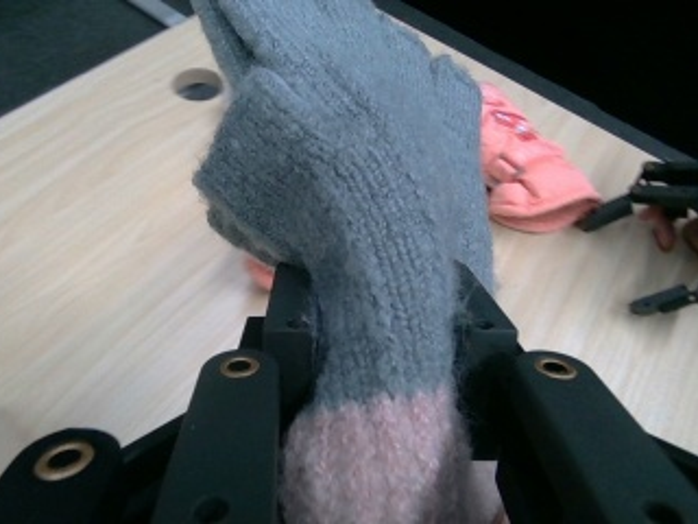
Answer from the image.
Prompt: Estimate the camera's range to the surface at (42,365).
Response: around 11.5in

Prompt: Please tell me the depth of the spot at pixel (356,208) as seen from the camera.
Response: around 3.4in

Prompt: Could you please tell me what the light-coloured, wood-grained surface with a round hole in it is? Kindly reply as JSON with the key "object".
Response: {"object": "table top"}

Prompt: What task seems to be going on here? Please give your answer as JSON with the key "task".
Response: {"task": "picking up and handling knitted or fabric items with a gripper"}

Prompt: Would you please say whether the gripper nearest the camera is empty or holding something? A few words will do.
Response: Holding something

